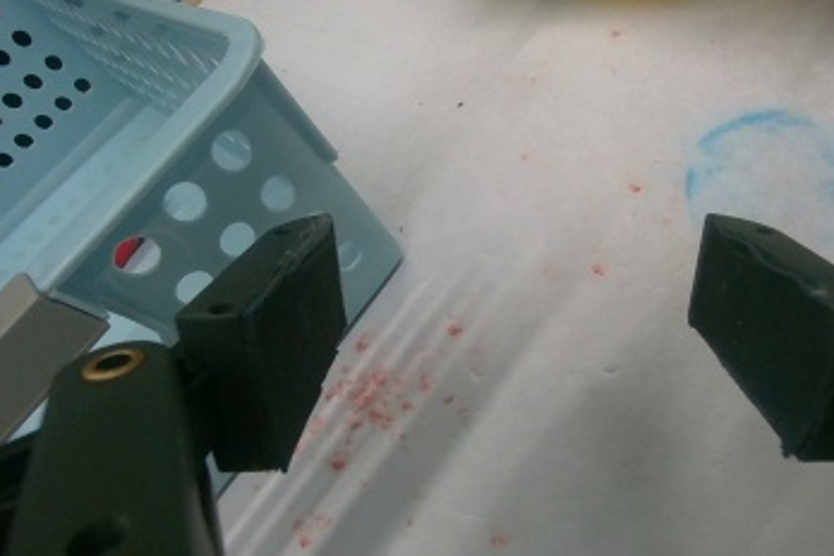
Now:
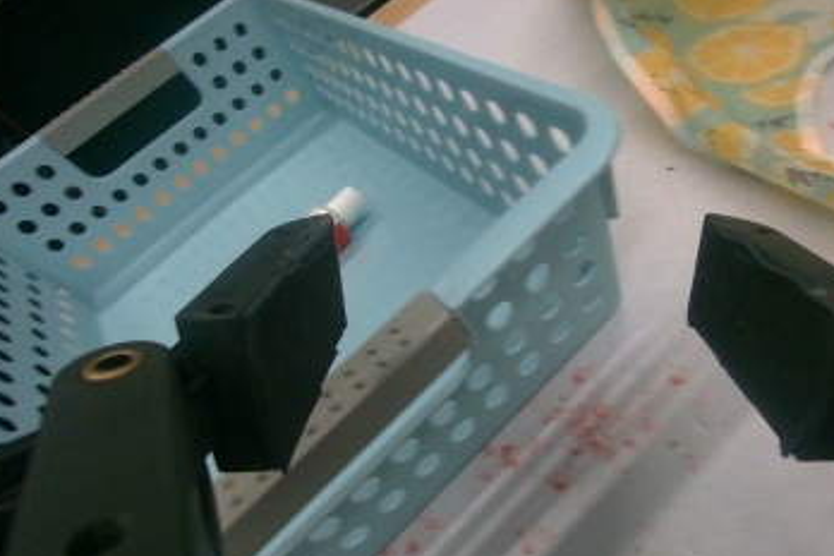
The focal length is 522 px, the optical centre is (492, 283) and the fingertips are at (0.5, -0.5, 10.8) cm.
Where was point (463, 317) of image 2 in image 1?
[67, 298]
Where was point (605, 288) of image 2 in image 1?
[365, 241]
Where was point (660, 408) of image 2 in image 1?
[437, 363]
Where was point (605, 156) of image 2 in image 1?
[238, 79]
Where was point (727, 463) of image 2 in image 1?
[500, 411]
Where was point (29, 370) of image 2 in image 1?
out of view
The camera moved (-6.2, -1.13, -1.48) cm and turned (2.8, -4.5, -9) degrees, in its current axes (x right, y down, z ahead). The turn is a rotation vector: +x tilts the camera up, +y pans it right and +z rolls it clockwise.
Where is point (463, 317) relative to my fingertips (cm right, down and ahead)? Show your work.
Same point in image 1: (67, 298)
Lens distortion: small
With the camera's turn undone = (67, 298) rotated by (-2.8, 4.5, 9) degrees = (132, 262)
Parallax in x = 132 - 463 = -331 px
Pixels from centre = 132 - 492 = -360 px
Depth = (focal length · move right - pixels from centre · move ahead) / parallax = (522 · (-6.2) - (-360) · (-1.48)) / (-331) = (-3236.4 - 532.8) / (-331) = -3769.2 / (-331) = 11.4 cm
Right of the camera = (x - centre x) · depth / focal length = (463 - 492) · 11.4 / 522 = -0.6 cm
Down from the camera = (y - centre y) · depth / focal length = (317 - 283) · 11.4 / 522 = 0.7 cm
Offset = (right, down, depth) - fingertips = (-0.6, 0.7, 11.4) - (0.5, -0.5, 10.8) = (-1.1, 1.2, 0.6) cm
Between the fingers? maybe
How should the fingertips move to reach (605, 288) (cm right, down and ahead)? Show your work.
Same point in image 1: (365, 241)
Lens distortion: small
With the camera's turn undone = (365, 241) rotated by (-2.8, 4.5, 9) degrees = (414, 251)
Parallax in x = 414 - 605 = -191 px
Pixels from centre = 414 - 492 = -78 px
Depth = (focal length · move right - pixels from centre · move ahead) / parallax = (522 · (-6.2) - (-78) · (-1.48)) / (-191) = (-3236.4 - 115.44) / (-191) = -3351.84 / (-191) = 17.5 cm
Right of the camera = (x - centre x) · depth / focal length = (605 - 492) · 17.5 / 522 = 3.8 cm
Down from the camera = (y - centre y) · depth / focal length = (288 - 283) · 17.5 / 522 = 0.2 cm
Offset = (right, down, depth) - fingertips = (3.8, 0.2, 17.5) - (0.5, -0.5, 10.8) = (3.3, 0.7, 6.7) cm
Between the fingers? no
